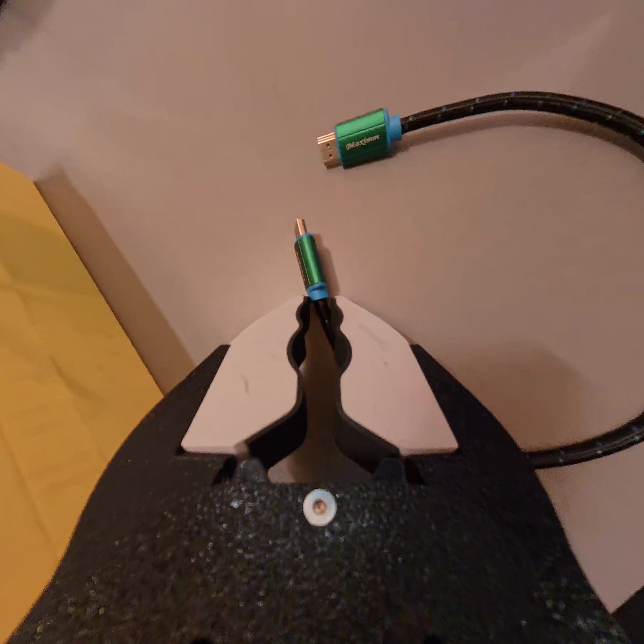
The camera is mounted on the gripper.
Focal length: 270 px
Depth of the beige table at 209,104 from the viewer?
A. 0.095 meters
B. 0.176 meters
B.
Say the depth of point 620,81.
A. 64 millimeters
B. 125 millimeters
B.
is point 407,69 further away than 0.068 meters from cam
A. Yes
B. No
A.
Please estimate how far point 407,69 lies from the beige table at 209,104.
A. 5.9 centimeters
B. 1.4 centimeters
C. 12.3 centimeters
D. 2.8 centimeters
C.
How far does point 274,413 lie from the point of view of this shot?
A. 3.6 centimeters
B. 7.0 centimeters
B.
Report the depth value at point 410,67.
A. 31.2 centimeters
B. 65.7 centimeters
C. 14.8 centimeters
C.
